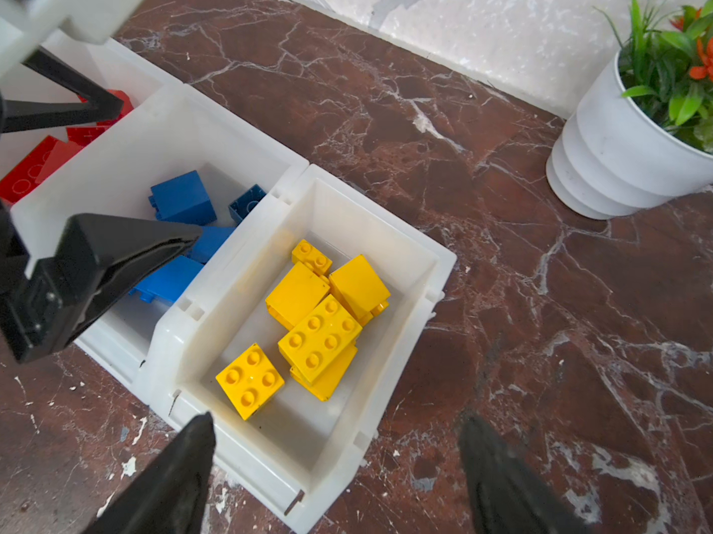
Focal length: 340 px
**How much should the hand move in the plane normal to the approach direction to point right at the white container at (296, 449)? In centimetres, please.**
left: 2.3 / down: 14.7

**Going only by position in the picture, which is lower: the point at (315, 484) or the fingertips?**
the point at (315, 484)

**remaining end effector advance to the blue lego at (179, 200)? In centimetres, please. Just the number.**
19.9

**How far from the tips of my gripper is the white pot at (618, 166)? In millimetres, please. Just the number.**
326

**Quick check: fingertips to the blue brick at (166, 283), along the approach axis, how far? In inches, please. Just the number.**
5.7

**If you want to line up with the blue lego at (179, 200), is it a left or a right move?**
left

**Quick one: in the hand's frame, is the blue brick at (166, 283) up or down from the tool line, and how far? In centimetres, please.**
down: 5.3

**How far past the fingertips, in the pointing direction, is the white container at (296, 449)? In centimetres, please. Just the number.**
9.0

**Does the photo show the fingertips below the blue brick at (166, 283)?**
yes

